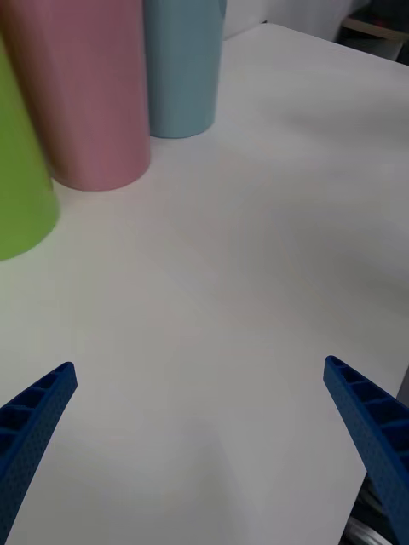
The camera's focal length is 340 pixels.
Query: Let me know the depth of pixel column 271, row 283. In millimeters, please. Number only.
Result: 384
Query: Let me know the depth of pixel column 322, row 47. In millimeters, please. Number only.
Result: 794
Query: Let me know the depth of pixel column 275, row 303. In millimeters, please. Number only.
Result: 369
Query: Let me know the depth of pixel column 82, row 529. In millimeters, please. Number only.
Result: 240
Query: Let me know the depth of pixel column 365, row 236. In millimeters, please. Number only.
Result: 438
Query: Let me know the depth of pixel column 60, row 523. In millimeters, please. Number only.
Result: 240
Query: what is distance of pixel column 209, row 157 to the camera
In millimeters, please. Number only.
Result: 512
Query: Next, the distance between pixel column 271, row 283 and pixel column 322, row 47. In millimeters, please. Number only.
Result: 720
